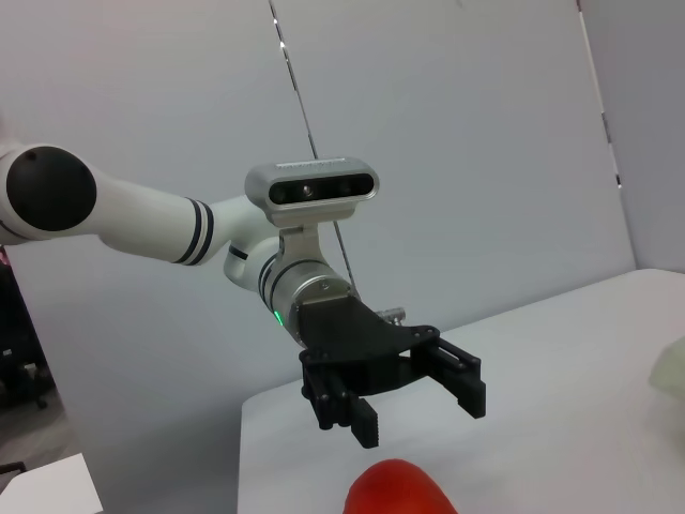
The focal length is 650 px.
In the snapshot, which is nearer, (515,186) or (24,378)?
(515,186)

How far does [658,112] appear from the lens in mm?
826

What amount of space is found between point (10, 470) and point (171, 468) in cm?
197.9

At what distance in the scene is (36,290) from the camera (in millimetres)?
799

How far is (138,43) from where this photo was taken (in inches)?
30.74

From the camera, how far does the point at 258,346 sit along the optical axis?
869 millimetres

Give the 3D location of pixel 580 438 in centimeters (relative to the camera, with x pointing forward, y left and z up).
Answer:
(52.6, -18.6, -14.5)

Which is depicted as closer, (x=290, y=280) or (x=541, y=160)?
(x=290, y=280)

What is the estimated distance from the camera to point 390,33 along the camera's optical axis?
84.5cm

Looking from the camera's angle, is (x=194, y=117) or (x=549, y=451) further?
(x=194, y=117)

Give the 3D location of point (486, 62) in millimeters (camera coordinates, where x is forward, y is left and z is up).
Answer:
(878, -184, 264)

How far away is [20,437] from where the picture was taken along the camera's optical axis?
9.289 ft

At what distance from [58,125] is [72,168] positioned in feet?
1.190

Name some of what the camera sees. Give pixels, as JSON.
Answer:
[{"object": "orange", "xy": [400, 493]}]

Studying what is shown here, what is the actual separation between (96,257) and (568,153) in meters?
0.649

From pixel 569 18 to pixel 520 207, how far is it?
262mm

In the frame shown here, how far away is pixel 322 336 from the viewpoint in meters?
0.415

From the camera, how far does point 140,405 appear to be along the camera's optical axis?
33.14 inches
